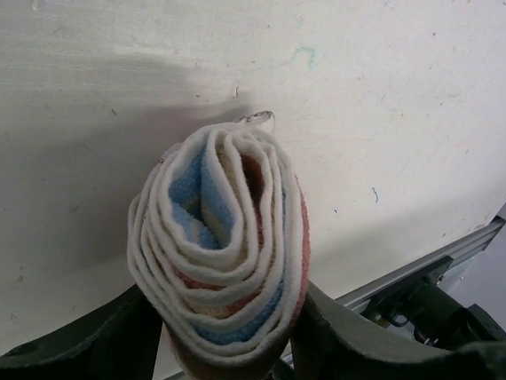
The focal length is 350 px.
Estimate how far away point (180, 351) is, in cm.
10.8
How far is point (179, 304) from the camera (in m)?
0.097
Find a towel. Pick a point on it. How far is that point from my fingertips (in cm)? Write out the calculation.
Where the fingertips would meet: at (226, 273), depth ≈ 14.8 cm
Towel: at (218, 249), depth ≈ 9.9 cm
Ahead = object depth − fingertip depth = 9.9 − 14.8 = -4.9 cm
Right of the fingertips ≈ 0.1 cm
Down from the fingertips ≈ -1.5 cm
Total distance = √(ahead² + right² + down²) = √((-4.9)² + 0.1² + (-1.5)²) = 5.1 cm
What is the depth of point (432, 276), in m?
0.506
